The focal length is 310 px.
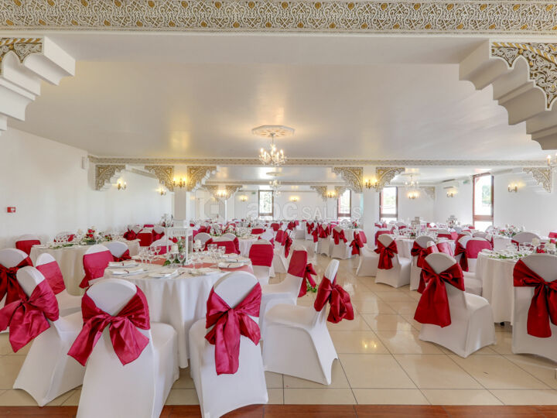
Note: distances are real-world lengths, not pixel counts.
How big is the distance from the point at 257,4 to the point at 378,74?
1.79 meters

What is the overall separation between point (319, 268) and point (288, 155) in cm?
327

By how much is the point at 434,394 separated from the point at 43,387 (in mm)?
2882

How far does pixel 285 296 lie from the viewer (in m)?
3.20

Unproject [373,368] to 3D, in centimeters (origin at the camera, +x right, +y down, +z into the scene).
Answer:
(84, 141, 276)

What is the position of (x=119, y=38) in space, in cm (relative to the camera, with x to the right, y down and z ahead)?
(-118, -126, 230)

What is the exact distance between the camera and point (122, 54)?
251cm

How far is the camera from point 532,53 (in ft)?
7.39

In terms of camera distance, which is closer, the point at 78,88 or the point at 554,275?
the point at 554,275

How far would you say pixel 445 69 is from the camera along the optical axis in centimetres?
336

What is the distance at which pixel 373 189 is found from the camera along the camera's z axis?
9344 millimetres

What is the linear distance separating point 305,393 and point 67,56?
3236 millimetres

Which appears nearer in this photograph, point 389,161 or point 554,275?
point 554,275

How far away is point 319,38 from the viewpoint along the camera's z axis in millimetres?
2285

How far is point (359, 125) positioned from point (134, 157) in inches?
260

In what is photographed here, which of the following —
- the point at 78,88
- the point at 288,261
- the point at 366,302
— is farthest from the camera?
the point at 288,261

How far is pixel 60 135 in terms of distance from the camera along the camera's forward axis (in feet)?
21.1

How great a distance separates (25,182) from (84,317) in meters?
5.73

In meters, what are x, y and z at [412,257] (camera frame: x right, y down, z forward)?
(2.51, 0.90, 5.80)

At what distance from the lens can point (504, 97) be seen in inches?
96.7

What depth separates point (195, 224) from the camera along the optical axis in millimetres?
11227

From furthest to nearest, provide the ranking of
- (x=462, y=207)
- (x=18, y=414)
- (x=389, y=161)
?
(x=462, y=207), (x=389, y=161), (x=18, y=414)
